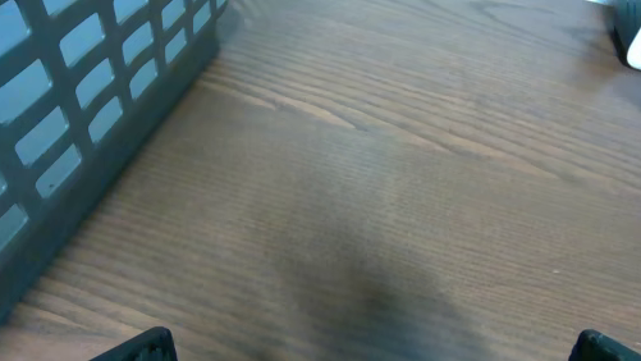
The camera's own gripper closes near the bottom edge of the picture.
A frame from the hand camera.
Is the tall grey plastic basket at (87, 46) still farther away than 26 centimeters along the line the tool tip is pointing? Yes or no? Answer: No.
Relative to my gripper, is the tall grey plastic basket at (87, 46) on the left or the right? Answer: Left.
